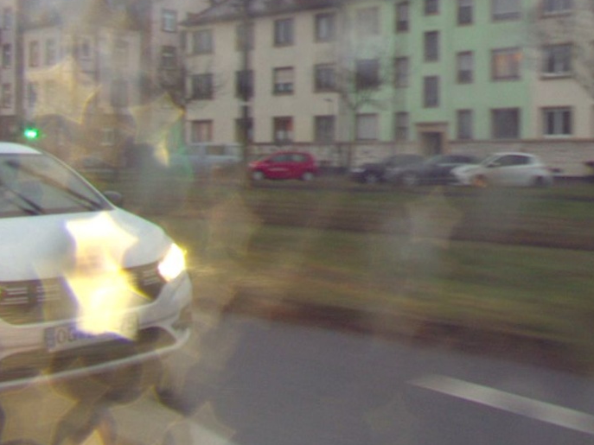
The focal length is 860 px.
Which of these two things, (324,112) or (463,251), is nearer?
(463,251)

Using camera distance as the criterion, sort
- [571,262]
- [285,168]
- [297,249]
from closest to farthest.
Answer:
[571,262]
[297,249]
[285,168]

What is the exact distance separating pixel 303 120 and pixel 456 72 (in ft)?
40.7

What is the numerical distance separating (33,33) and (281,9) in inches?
1256

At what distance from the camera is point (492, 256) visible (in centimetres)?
935

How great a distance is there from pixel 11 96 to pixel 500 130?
5027 centimetres

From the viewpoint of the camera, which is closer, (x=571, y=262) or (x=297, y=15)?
(x=571, y=262)

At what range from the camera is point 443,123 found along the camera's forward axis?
47049 mm

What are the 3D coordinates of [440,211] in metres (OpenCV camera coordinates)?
(2.91, -0.20, 17.40)

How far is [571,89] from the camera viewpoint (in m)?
41.1

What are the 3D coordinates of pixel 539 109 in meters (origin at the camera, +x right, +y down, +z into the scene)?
(12.31, -5.56, 42.56)

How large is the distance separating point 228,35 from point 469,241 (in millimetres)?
51207

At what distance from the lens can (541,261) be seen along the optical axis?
8798 millimetres

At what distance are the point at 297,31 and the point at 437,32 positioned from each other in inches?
446

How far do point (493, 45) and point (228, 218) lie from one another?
32.0 metres

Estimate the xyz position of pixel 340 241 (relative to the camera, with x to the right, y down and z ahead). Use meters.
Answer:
(0.56, 0.23, 11.02)

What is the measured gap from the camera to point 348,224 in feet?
46.7

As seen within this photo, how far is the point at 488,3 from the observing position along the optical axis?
44.5 metres

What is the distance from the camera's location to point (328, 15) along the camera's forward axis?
53.6 meters

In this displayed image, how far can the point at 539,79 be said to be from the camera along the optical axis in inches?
1668

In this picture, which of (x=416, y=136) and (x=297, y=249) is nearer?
(x=297, y=249)

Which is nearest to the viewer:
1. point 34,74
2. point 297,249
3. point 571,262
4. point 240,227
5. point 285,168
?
point 571,262

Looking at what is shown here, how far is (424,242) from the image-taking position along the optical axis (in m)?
10.9
